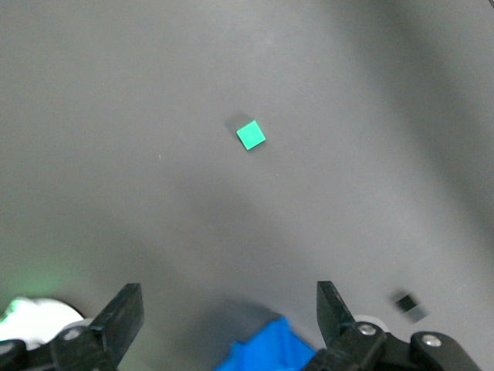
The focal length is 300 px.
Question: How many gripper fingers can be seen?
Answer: Two.

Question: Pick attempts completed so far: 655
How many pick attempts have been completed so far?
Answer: 655 pick attempts.

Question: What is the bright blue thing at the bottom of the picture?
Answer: It is a blue object with a pointed, angular top, only partly in view, so I can't tell exactly what it is.

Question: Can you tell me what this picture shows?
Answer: It shows a plain grey surface with a few small colourful and dark objects on it, seen past the two black fingers of a gripper.

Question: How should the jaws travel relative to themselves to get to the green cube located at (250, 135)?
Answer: right 11 millimeters; up 122 millimeters; forward 364 millimeters

